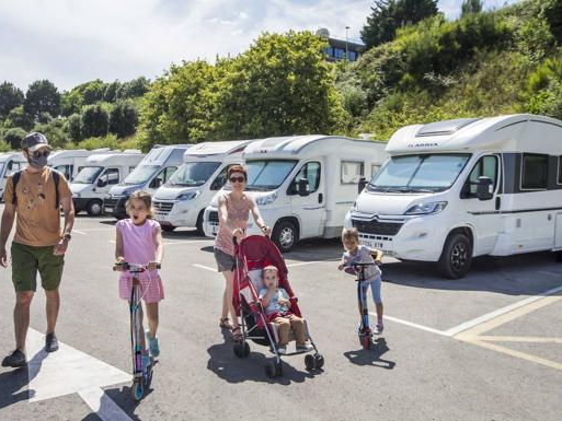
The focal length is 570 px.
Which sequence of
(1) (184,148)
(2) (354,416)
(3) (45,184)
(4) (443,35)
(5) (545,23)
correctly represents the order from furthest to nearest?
1. (4) (443,35)
2. (5) (545,23)
3. (1) (184,148)
4. (3) (45,184)
5. (2) (354,416)

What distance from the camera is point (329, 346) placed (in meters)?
6.00

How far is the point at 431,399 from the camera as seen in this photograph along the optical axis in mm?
4636

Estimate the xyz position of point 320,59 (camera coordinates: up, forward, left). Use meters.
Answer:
(6.33, 23.92, -1.64)

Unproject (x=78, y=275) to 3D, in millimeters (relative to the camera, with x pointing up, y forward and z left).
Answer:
(-1106, 9606, 3468)

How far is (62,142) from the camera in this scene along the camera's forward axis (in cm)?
7091

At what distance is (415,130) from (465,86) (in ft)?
69.8

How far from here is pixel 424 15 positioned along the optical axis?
51294 mm

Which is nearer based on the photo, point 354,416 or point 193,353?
point 354,416

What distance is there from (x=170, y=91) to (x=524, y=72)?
18.4 m

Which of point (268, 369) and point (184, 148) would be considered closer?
point (268, 369)

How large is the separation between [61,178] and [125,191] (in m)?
14.2

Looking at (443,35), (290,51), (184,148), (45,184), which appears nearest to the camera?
(45,184)

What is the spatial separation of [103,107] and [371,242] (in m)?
67.1

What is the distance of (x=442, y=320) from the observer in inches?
280

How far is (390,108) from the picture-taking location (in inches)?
1219

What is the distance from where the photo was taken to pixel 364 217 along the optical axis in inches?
401

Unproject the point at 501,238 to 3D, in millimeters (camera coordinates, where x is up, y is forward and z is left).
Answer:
(-523, 10630, -4037)

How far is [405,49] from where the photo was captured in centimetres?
3601

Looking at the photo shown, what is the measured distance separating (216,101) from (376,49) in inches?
686

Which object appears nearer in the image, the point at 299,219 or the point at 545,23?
the point at 299,219

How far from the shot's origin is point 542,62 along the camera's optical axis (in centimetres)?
2717

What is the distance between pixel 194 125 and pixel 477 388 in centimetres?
2737
